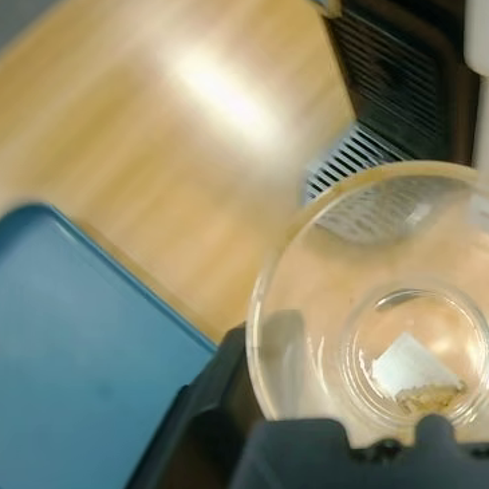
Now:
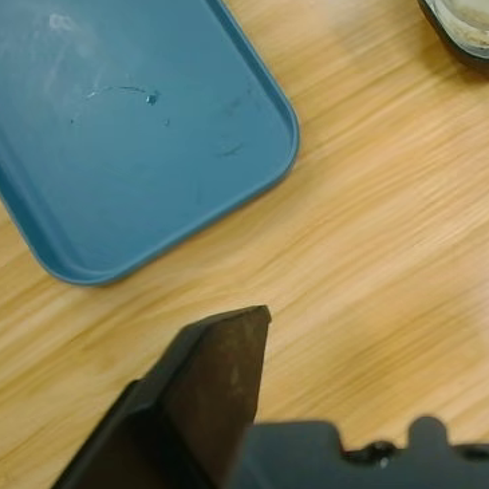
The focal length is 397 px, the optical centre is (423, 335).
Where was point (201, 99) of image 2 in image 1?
[147, 376]
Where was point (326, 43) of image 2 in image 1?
[246, 285]
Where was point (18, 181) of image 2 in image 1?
out of view
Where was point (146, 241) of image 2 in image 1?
out of view
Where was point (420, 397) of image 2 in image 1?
out of view
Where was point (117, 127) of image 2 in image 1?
[77, 429]
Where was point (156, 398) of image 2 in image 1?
on the gripper
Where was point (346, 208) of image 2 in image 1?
hidden
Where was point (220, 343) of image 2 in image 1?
on the gripper
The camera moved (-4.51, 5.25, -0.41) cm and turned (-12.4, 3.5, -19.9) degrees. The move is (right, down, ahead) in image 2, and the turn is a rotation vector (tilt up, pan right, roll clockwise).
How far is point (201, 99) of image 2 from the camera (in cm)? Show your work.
In image 1: (147, 376)
Lens distortion: small
Without the rotation = (147, 376) rotated by (12.4, -3.5, 19.9) degrees = (119, 183)
Parallax in y = 183 - 99 = 84 px
Pixels from centre = 183 - 335 = -152 px
Depth = (focal length * move down - pixels from centre * move ahead) / parallax = (397 * 5.25 - (-152) * (-0.41)) / 84 = (2084.25 - 62.32) / 84 = 2021.93 / 84 = 24.1 cm
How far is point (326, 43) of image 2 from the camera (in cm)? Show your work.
In image 1: (246, 285)
Lens distortion: small
Without the rotation = (246, 285) rotated by (12.4, -3.5, 19.9) degrees = (249, 123)
Parallax in y = 123 - 43 = 80 px
Pixels from centre = 123 - 335 = -212 px
Depth = (focal length * move down - pixels from centre * move ahead) / parallax = (397 * 5.25 - (-212) * (-0.41)) / 80 = (2084.25 - 86.92) / 80 = 1997.33 / 80 = 25.0 cm
